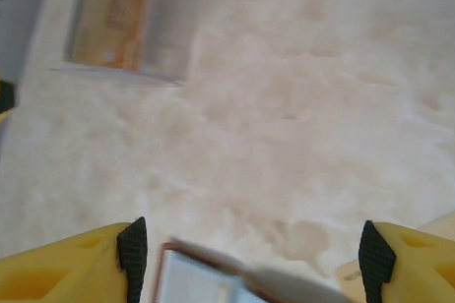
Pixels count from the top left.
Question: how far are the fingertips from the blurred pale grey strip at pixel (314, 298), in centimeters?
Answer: Around 15.3 centimeters

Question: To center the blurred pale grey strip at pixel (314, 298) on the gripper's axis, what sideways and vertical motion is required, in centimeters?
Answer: Right: 3.7 centimeters; down: 12.7 centimeters

